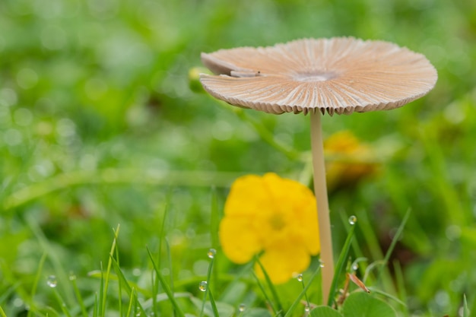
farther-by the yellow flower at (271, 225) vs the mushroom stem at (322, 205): 2.1 cm
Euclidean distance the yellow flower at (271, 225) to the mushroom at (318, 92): 3.7 cm
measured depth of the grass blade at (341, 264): 13.1 cm
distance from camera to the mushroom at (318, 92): 12.2 cm
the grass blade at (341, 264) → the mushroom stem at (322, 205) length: 0.8 cm
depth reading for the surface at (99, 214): 18.0 cm
